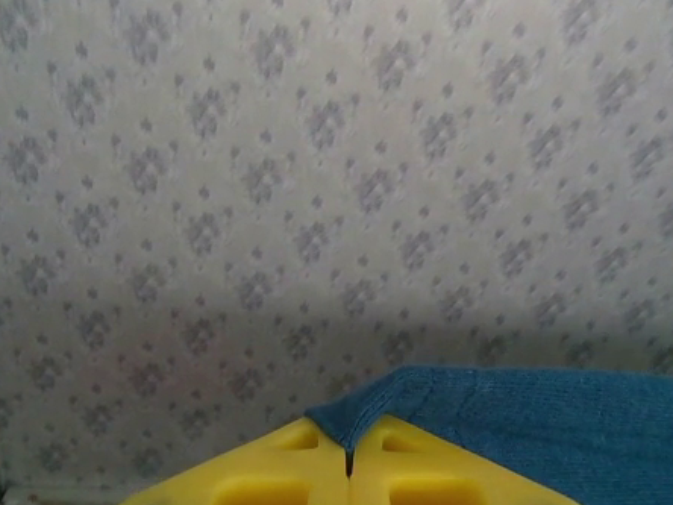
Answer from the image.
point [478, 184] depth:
627 mm.
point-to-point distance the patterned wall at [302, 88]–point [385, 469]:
530 mm.
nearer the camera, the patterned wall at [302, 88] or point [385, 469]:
Point [385, 469].
